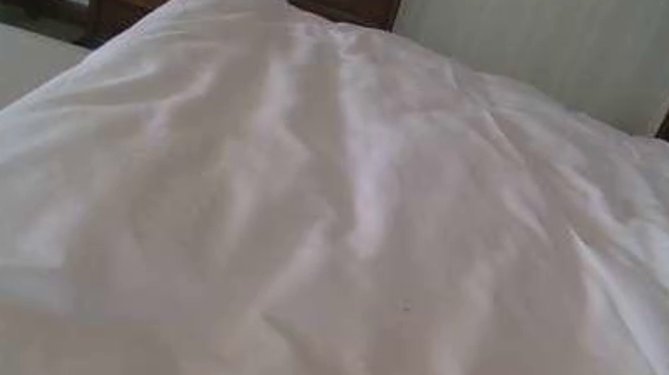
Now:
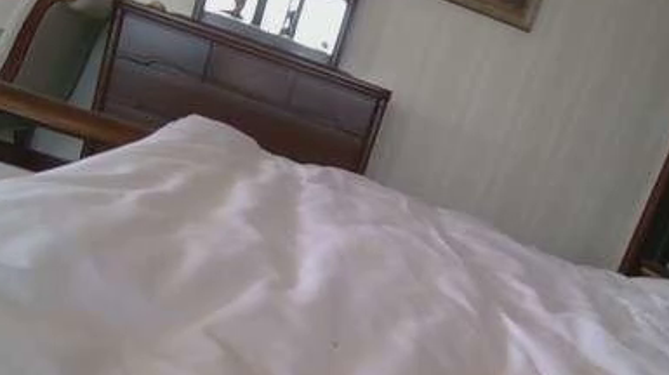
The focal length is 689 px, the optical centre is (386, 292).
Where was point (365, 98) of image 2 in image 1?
out of view
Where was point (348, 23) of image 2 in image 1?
out of view
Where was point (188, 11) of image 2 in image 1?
out of view
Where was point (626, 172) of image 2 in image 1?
out of view
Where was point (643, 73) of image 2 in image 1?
out of view
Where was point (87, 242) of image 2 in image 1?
[122, 204]
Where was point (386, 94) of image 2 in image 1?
out of view
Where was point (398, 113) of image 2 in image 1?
out of view
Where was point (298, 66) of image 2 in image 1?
out of view
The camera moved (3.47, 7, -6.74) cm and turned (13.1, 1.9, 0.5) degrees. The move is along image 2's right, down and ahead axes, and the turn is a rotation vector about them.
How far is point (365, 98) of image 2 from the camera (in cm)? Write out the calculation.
Match in image 1: out of view, so can't triangulate
Depth ≈ 290.2 cm
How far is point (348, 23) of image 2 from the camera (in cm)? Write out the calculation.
Match in image 1: out of view, so can't triangulate
Depth ≈ 320.7 cm
